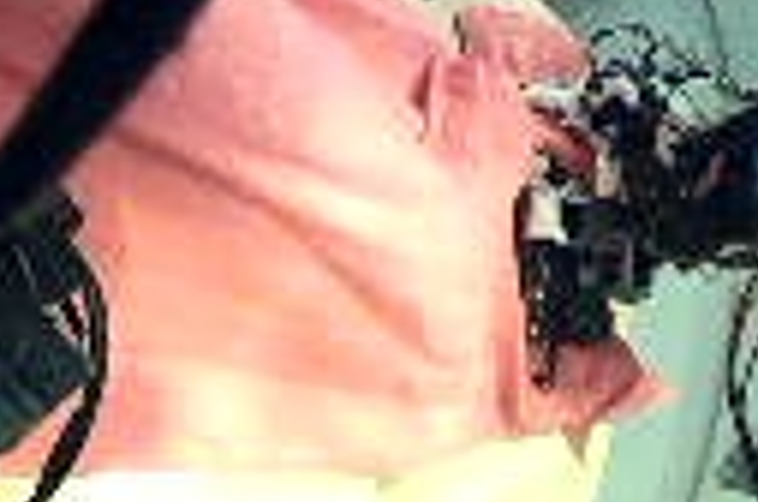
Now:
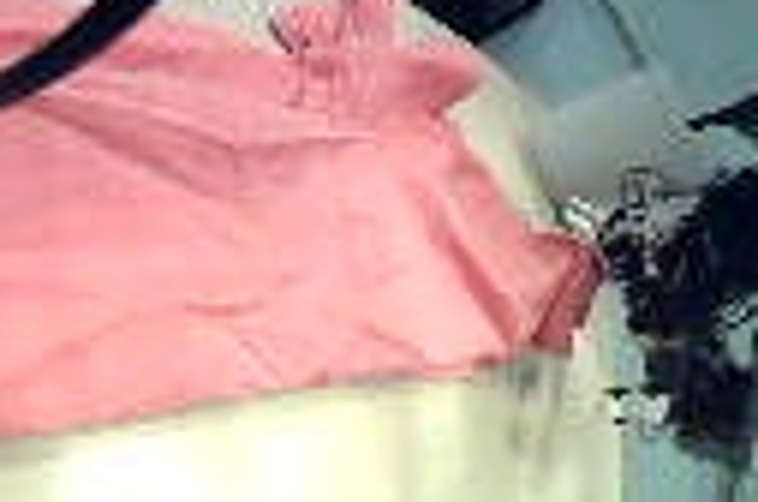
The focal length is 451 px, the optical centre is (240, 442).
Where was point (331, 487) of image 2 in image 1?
out of view
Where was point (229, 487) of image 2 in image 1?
out of view
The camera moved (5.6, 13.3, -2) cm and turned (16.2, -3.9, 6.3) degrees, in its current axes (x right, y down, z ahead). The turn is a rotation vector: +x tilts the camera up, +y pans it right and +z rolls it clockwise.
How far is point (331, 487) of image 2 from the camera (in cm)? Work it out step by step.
Match in image 1: out of view, so can't triangulate
Estimated depth ≈ 27.5 cm
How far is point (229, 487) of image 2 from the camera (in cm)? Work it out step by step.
Match in image 1: out of view, so can't triangulate
Estimated depth ≈ 24.0 cm
